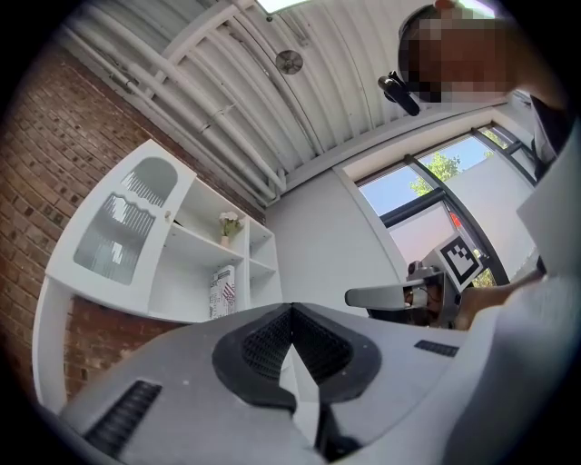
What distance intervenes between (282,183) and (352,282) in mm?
1270

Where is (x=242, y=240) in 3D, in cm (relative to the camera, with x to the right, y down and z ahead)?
(-30.4, 5.4, 82.7)

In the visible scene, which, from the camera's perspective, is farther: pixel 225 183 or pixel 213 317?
pixel 225 183

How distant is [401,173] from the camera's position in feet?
4.82

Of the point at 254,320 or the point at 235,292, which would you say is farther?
the point at 235,292

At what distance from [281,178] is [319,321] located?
182.2 centimetres

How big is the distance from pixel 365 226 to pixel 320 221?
46.0 centimetres

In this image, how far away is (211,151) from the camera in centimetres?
113.7

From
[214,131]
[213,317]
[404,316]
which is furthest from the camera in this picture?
[214,131]

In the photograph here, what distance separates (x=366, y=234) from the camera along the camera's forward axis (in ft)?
3.70

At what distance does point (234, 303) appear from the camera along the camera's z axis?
24.60 inches

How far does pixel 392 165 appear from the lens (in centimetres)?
157.8

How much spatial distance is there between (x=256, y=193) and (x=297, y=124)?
1000mm

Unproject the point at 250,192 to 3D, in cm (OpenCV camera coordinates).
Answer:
(-50.9, -47.7, 161.3)

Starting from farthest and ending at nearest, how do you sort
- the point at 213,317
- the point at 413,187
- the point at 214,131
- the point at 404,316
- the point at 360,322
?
the point at 413,187 → the point at 214,131 → the point at 213,317 → the point at 404,316 → the point at 360,322

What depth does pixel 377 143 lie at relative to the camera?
1444 mm

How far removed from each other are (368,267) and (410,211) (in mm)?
781

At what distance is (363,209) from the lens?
4.046ft

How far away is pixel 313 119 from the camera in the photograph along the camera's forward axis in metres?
1.39

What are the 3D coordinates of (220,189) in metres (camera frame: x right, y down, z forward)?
(-0.759, -0.451, 1.329)

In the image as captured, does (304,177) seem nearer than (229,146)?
No

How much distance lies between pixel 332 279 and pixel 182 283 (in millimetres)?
1062

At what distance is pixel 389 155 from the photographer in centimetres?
150.1
